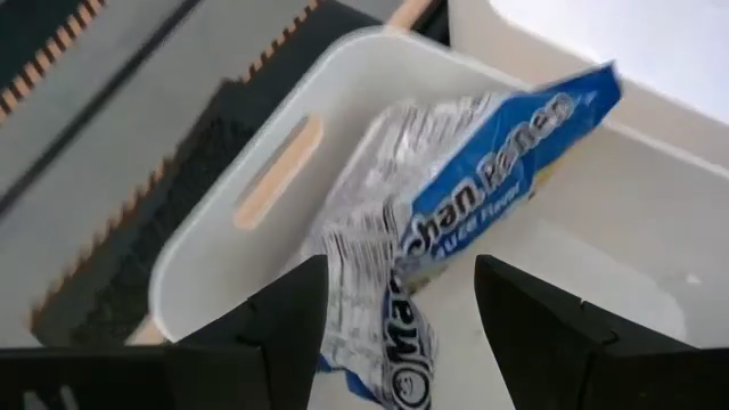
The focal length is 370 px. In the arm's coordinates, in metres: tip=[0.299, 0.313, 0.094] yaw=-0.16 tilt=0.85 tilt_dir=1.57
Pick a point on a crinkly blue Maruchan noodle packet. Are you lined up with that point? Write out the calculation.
Crinkly blue Maruchan noodle packet: pixel (457, 216)
Where the gripper would land, going straight down: (402, 275)
Error right in the picture ≈ 0.019 m
Error up in the picture ≈ 0.021 m
Picture right, in the arm's axes = (cos(yaw), sin(yaw)) = (cos(-0.16), sin(-0.16)) = (0.987, -0.159)
Picture up, in the arm's axes = (-sin(yaw), cos(yaw)) = (0.159, 0.987)
Move = error right × picture right + error up × picture up = 0.019 × (0.987, -0.159) + 0.021 × (0.159, 0.987) = (0.022, 0.018) m
Target = tip + move = (0.299, 0.313) + (0.022, 0.018) = (0.321, 0.331) m
Length of the move = √(0.022² + 0.018²) = 0.028 m
Lined up (within 0.02 m)? 0.028 ≥ 0.02, so no
